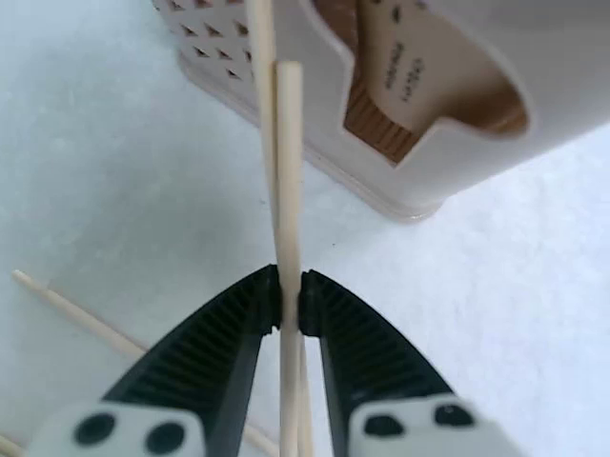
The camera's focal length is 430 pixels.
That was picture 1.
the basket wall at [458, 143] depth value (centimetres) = 10.0
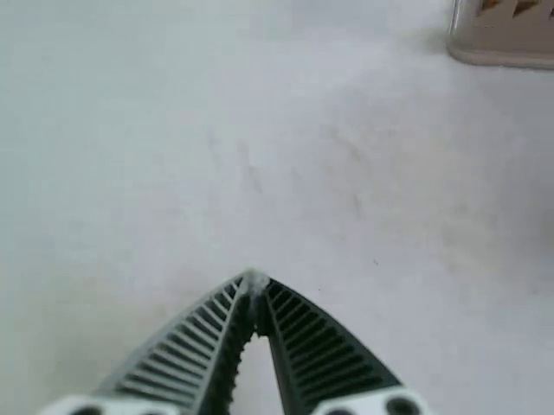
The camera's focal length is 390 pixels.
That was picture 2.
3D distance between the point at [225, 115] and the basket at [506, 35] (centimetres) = 13.5
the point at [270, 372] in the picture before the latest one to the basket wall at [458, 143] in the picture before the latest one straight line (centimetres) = 13.4
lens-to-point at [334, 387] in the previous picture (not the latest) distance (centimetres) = 8.9
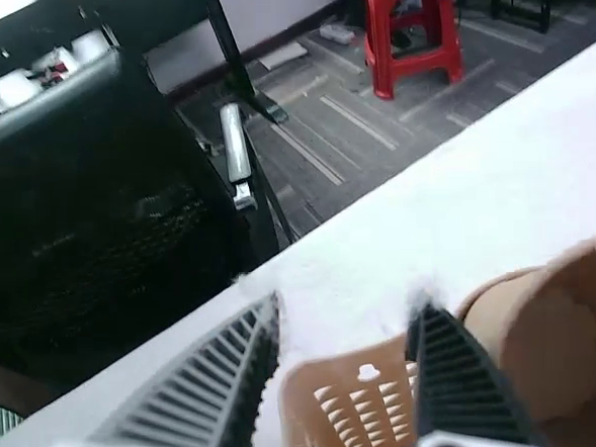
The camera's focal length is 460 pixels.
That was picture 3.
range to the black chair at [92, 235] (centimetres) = 59.3
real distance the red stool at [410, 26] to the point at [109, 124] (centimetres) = 147.1
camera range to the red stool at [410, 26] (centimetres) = 164.8
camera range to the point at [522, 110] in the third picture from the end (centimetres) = 8.1
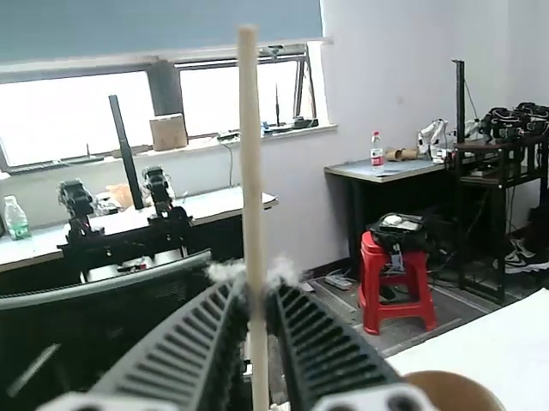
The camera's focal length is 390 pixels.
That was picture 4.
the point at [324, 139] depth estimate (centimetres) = 245.3
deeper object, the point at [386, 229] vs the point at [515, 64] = point at [515, 64]
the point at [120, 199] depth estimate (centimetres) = 172.9
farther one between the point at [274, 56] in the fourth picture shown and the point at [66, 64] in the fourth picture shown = point at [274, 56] in the fourth picture shown
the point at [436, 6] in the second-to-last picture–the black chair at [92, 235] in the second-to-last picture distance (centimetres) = 136.5
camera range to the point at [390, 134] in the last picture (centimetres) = 262.0
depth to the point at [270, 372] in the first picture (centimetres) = 19.1
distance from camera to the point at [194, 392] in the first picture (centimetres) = 8.5
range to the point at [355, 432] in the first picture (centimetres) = 7.3
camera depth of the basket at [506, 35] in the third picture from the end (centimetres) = 17.9
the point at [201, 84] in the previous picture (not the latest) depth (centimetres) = 192.1
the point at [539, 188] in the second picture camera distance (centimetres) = 15.7
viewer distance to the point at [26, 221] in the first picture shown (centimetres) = 20.3
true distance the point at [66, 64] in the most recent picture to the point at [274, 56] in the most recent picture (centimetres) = 113.0
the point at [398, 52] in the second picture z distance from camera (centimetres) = 19.0
